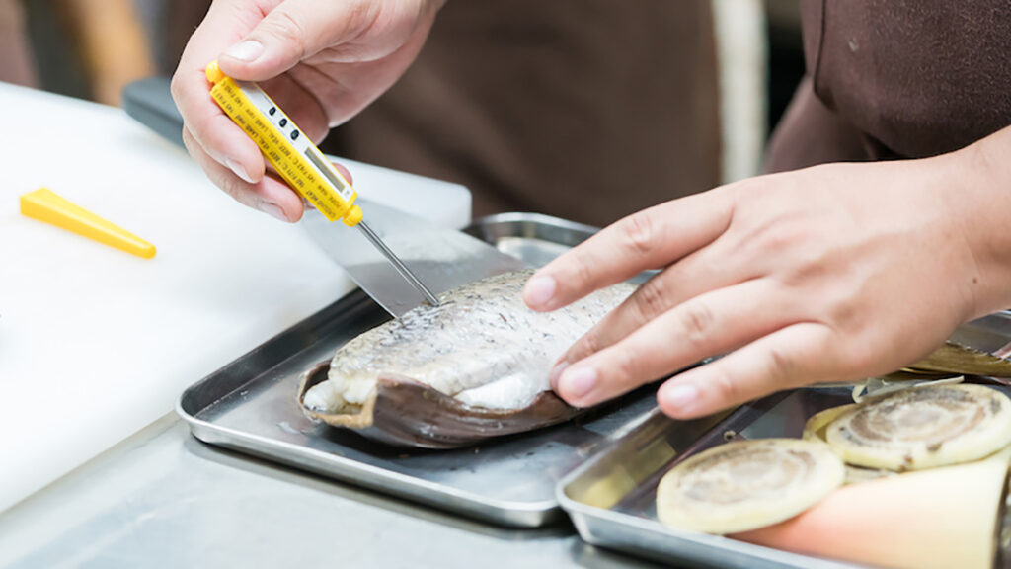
nearest pick (the yellow plastic wedge, the digital thermometer): digital thermometer
nearest pick (the surface at (184,183), the fish fillet): fish fillet
nearest pick (the surface at (32,266), the surface at (604,487)): surface at (604,487)
depth at the surface at (101,428) (meters): 0.585
direct distance the digital thermometer located at (297,159)–the surface at (184,183) (meters): 0.186
Distance (the fish fillet located at (457,365), the yellow plastic wedge located at (81,221)) (meters): 0.241
the surface at (101,428) → the surface at (604,487) length (meters): 0.189
